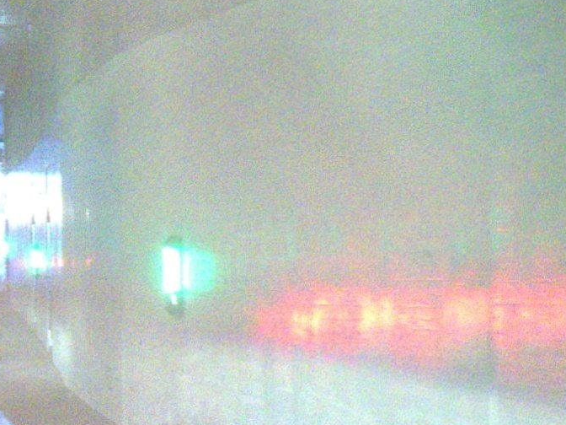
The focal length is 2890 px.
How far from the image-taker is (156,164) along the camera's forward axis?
22540 mm

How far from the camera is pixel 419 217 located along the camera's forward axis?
14741 mm

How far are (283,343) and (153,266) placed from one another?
4952 mm

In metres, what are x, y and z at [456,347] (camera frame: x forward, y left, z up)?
(14.14, -0.85, -0.65)

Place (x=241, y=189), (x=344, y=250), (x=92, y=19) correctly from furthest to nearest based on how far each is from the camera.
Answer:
(x=92, y=19) > (x=241, y=189) > (x=344, y=250)

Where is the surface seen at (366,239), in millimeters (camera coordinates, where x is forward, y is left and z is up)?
(16031, -462, -150)

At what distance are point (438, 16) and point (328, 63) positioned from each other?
241cm

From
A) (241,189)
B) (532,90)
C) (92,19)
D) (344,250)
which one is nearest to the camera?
(532,90)

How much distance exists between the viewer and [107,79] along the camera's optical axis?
27.1m

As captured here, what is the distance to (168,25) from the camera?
853 inches

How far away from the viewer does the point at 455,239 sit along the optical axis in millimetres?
14275

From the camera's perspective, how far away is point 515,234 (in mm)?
13246

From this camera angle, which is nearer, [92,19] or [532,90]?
[532,90]

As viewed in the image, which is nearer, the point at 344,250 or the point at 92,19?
the point at 344,250

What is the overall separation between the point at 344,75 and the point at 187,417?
218 inches

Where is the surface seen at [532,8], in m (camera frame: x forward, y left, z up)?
(12.71, -1.09, 0.88)

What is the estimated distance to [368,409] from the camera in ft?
52.4

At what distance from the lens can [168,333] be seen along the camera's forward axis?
22196mm

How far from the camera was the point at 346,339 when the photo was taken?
16.6 meters

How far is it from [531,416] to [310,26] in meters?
4.80

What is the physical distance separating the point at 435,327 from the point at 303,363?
9.75ft

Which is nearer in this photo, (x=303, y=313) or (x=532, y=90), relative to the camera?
(x=532, y=90)

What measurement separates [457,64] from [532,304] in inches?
63.7
